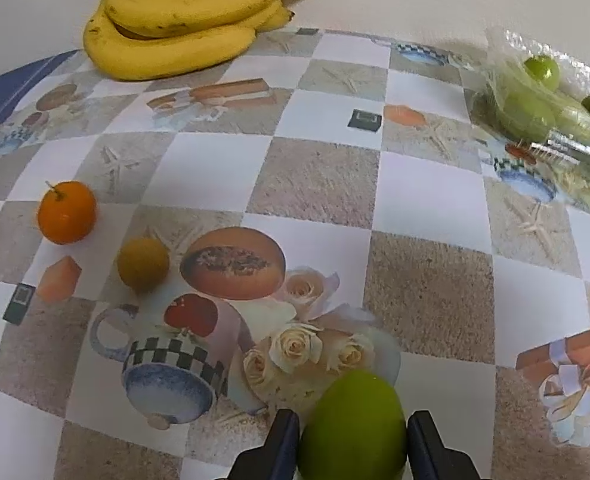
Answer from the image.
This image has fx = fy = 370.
### Is the spot at [410, 348] or the spot at [297, 167] the nearer one?
1: the spot at [297, 167] 2: the spot at [410, 348]
2

### Is the spot at [585, 365] or the spot at [207, 171] the nearer one?
1: the spot at [585, 365] 2: the spot at [207, 171]
1

### Is the spot at [429, 448] or the spot at [520, 93] the nearer one?
1: the spot at [520, 93] 2: the spot at [429, 448]
2

